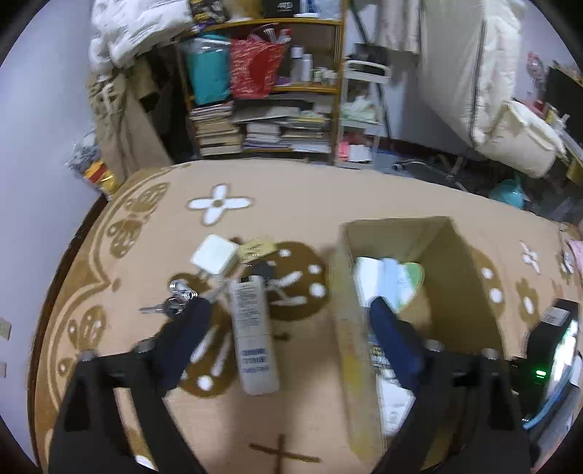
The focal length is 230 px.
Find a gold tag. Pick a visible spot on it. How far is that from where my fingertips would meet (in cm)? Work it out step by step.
Where the fingertips would meet: pixel (287, 297), depth ≈ 13.1 cm
Gold tag: pixel (258, 247), depth ≈ 31.5 cm
Ahead = object depth − fingertip depth = 31.5 − 13.1 = 18.4 cm
Right of the fingertips ≈ -4.2 cm
Down from the fingertips ≈ -2.2 cm
Total distance = √(ahead² + right² + down²) = √(18.4² + (-4.2)² + (-2.2)²) = 19.0 cm
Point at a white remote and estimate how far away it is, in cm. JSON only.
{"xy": [255, 356], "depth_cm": 21.9}
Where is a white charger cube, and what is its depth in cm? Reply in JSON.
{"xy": [215, 255], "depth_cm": 28.4}
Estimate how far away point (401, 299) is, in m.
0.258
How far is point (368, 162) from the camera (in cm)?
107.6
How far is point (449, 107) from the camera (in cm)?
56.7
